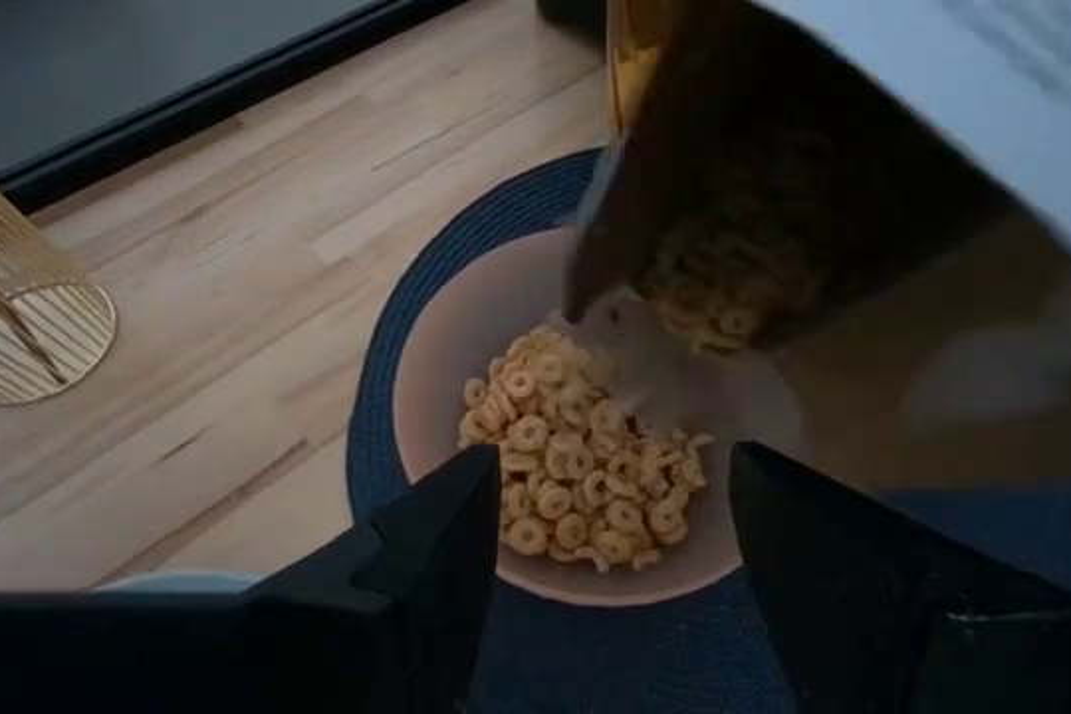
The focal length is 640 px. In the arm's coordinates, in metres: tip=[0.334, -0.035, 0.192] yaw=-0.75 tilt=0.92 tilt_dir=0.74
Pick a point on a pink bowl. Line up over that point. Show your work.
Pink bowl: pixel (502, 296)
Spot straight below the gripper: (544, 653)
Error right in the image ≈ -0.027 m
Error up in the image ≈ 0.149 m
Image right, in the arm's axes = (cos(yaw), sin(yaw)) = (cos(-0.75), sin(-0.75)) = (0.732, -0.682)
Image up, in the arm's axes = (-sin(yaw), cos(yaw)) = (0.682, 0.732)
Move = error right × image right + error up × image up = -0.027 × (0.732, -0.682) + 0.149 × (0.682, 0.732) = (0.082, 0.127) m
New position = tip + move = (0.334, -0.035) + (0.082, 0.127) = (0.416, 0.092) m
Distance to move = √(0.082² + 0.127²) = 0.151 m
Lined up to begin with (within 0.02 m)? 0.151 ≥ 0.02, so no
